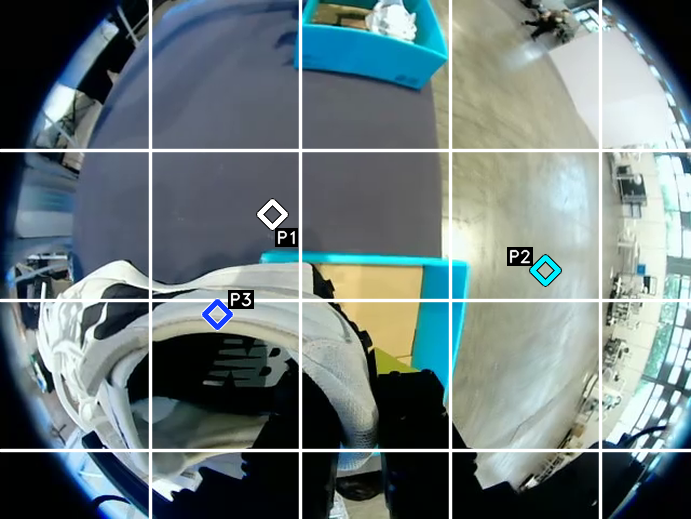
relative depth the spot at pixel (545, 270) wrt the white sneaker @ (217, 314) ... 1.727 m
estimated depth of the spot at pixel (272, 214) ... 0.372 m
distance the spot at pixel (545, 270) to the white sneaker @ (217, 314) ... 2.632 m
